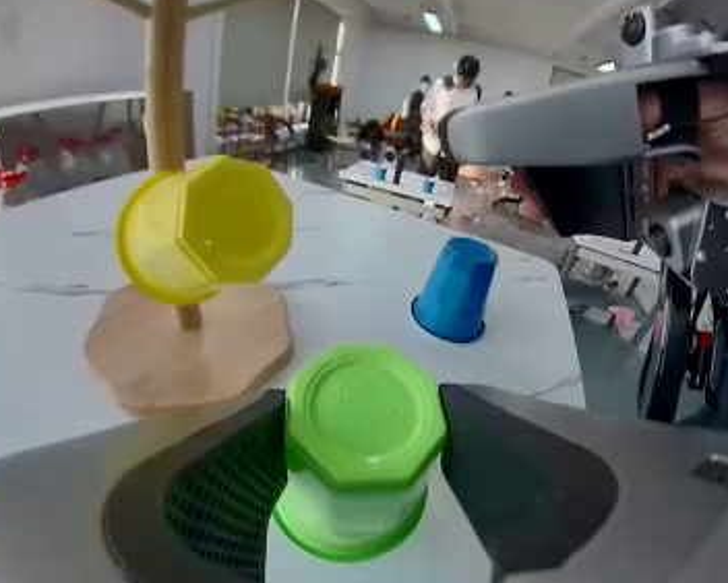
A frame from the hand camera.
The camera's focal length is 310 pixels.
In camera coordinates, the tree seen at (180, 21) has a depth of 0.106 metres.
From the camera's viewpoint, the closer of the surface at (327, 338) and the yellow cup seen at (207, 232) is the yellow cup seen at (207, 232).
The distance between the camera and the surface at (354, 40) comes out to 4.581 metres.
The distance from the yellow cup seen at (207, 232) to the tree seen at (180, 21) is 0.120 metres.
